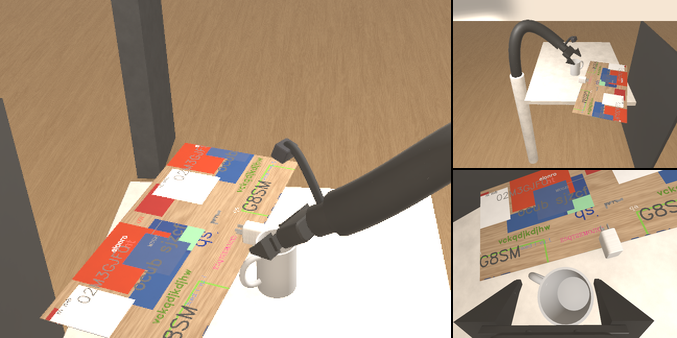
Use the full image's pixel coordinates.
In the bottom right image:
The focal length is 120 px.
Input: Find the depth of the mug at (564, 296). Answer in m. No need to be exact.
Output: 0.22 m
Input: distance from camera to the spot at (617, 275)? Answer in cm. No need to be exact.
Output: 22 cm
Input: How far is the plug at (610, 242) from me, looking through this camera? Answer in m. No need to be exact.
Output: 0.20 m
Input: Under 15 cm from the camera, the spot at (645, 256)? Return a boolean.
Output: False
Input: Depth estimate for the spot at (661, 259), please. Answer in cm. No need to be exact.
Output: 21 cm
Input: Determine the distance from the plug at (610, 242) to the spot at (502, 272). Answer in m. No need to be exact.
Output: 0.23 m
